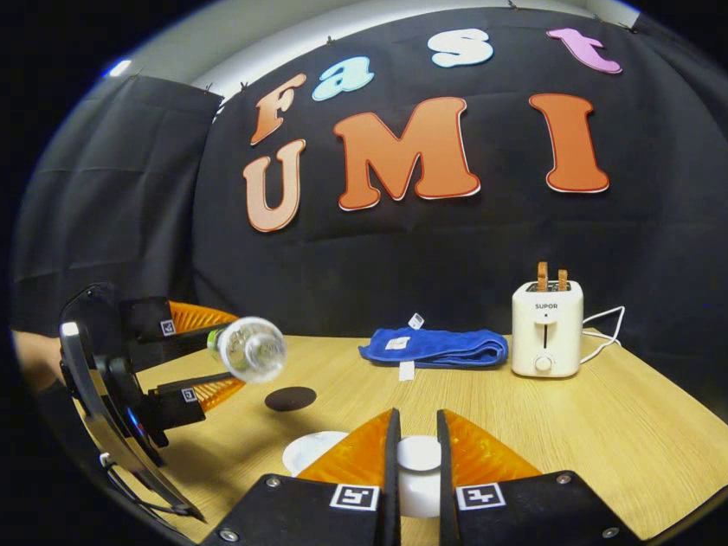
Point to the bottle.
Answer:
(249, 349)

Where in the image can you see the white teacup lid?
(419, 482)

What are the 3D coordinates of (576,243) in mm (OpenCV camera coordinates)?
(452, -83, 466)

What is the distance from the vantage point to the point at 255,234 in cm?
85.6

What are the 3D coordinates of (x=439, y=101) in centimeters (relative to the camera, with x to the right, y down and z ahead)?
(16.1, -49.4, 55.0)

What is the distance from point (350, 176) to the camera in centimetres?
69.7

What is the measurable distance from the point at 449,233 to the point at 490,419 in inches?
17.98

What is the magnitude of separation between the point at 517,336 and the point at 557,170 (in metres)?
0.415

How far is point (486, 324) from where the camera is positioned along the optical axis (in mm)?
604

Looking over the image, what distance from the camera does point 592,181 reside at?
0.411 m

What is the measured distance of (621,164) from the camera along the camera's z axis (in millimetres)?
360

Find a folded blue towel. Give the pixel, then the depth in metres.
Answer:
[434,347], 0.545 metres

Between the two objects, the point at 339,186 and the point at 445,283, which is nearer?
the point at 445,283

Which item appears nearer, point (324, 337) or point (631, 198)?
point (631, 198)

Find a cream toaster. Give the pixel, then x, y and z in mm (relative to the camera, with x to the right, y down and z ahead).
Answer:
(546, 329), at (278, 96, 348)

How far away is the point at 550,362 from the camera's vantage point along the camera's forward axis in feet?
1.101

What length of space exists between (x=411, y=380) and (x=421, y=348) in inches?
4.30

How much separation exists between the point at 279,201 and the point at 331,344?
50.9 centimetres

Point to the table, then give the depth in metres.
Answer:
(620,430), 0.160 metres

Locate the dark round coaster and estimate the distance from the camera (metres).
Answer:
(290,398), 0.435 metres

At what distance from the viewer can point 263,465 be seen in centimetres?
24.3

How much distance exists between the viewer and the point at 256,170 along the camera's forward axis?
0.835 m
